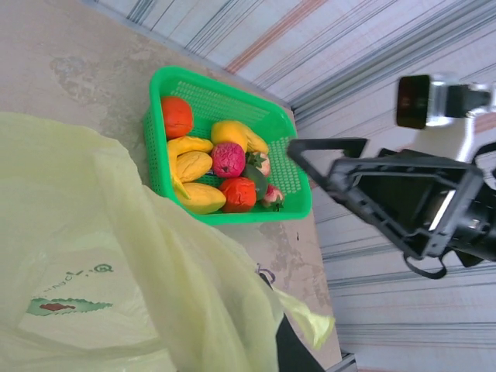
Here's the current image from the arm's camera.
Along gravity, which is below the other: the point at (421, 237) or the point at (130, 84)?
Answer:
point at (130, 84)
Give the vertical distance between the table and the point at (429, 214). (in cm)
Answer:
38.4
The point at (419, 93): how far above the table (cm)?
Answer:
40.1
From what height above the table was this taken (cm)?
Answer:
42.8
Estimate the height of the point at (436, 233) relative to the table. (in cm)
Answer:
38.5
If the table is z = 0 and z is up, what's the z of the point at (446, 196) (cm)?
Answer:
39.7
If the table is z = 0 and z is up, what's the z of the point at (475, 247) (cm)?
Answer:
39.2
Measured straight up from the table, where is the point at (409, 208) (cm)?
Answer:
37.5
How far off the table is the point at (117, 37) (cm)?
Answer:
0.0
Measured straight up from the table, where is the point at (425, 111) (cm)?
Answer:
40.0
